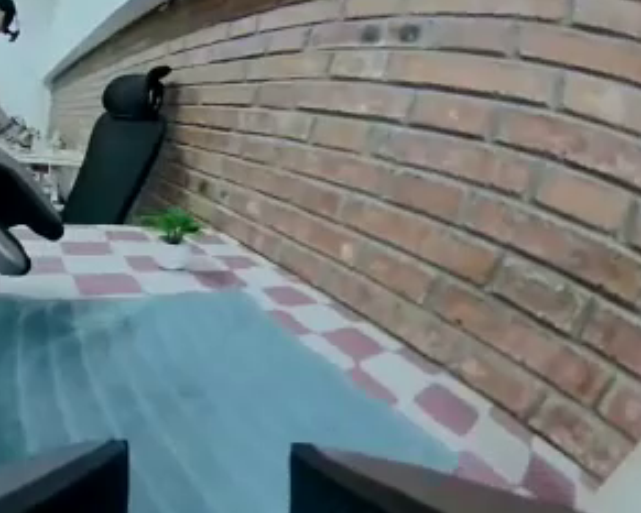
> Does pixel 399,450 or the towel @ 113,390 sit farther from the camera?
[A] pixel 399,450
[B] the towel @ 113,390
[A]
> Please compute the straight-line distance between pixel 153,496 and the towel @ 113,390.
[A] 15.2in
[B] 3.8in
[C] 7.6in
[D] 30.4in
[B]
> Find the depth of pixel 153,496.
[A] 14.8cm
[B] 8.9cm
[A]
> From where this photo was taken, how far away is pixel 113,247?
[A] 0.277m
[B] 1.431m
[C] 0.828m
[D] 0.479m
[D]
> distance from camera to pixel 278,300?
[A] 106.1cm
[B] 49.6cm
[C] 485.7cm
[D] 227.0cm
[B]
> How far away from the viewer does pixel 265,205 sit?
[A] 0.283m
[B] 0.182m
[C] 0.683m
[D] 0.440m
[C]
